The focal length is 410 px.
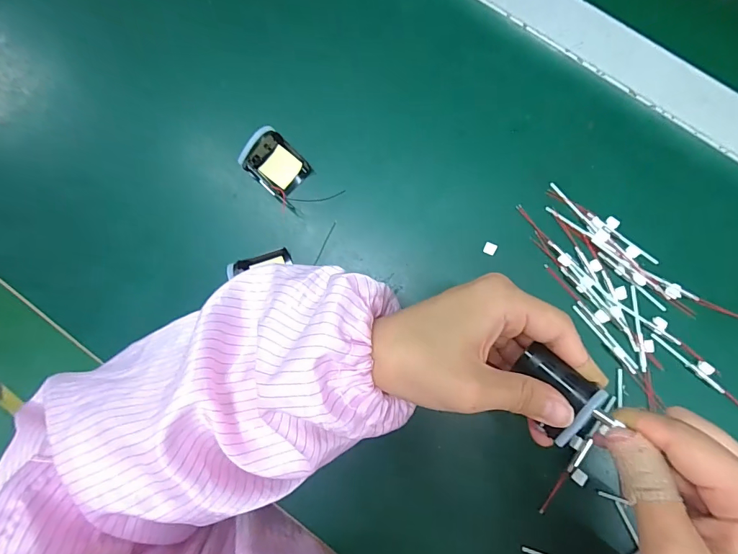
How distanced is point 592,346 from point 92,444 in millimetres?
311

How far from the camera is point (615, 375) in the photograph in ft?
0.93

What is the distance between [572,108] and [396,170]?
14.4 centimetres

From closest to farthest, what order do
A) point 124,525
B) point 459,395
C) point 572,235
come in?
point 459,395
point 124,525
point 572,235

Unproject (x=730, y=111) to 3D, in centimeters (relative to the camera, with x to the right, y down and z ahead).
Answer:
(27.7, -12.7, 30.0)

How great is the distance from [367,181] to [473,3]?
0.539 ft

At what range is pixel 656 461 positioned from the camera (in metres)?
0.18

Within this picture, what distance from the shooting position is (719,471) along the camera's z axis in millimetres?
164

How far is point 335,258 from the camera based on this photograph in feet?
0.98

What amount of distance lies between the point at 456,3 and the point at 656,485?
1.125 feet

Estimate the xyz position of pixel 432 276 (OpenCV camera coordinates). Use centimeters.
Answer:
(4.7, -0.1, 30.0)

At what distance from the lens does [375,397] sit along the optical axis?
0.20 metres

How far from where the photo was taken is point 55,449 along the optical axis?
213 mm

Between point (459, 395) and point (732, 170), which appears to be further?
point (732, 170)

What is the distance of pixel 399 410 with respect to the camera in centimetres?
22.8

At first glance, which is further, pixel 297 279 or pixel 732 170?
pixel 732 170

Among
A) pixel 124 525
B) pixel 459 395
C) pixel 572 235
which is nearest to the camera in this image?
pixel 459 395

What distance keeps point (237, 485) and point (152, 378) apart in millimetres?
75

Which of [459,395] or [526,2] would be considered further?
[526,2]

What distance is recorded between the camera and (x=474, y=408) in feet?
0.60

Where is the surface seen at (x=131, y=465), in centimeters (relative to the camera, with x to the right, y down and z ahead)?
(-11.5, 9.2, 20.3)

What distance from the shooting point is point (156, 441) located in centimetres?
19.6

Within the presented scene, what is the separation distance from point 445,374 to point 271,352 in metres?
0.09
